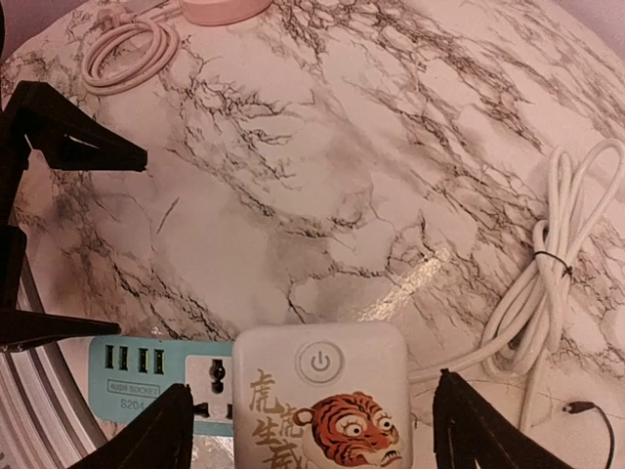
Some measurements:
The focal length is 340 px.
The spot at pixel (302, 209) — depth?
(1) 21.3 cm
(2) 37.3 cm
(1) 21.3 cm
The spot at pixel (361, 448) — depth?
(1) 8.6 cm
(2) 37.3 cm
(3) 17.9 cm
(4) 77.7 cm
(1) 8.6 cm
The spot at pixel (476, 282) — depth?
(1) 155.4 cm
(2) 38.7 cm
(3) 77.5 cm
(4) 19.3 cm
(4) 19.3 cm
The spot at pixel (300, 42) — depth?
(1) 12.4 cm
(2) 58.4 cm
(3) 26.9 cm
(3) 26.9 cm
